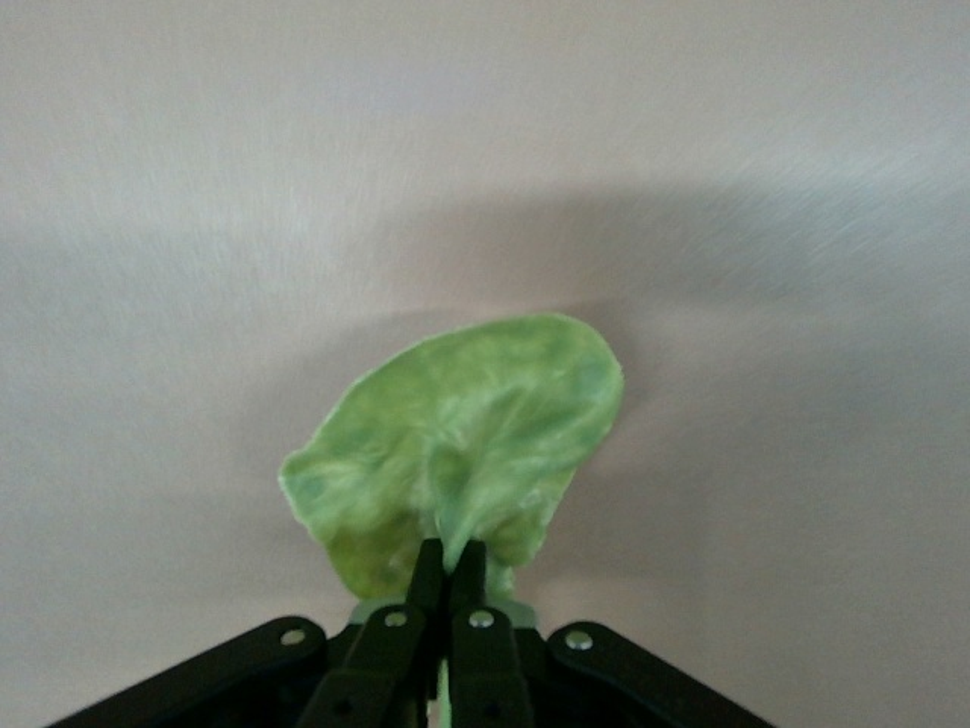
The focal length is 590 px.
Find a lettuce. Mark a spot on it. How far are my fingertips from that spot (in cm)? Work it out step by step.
Where the fingertips would meet: pixel (453, 592), depth ≈ 16.4 cm
Lettuce: pixel (456, 443), depth ≈ 15.3 cm
Ahead = object depth − fingertip depth = 15.3 − 16.4 = -1.1 cm
Right of the fingertips ≈ 0.2 cm
Down from the fingertips ≈ -4.3 cm
Straight-line distance = √(ahead² + right² + down²) = √((-1.1)² + 0.2² + (-4.3)²) = 4.4 cm
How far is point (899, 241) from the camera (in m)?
0.16
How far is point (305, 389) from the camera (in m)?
0.17
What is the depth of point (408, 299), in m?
0.17
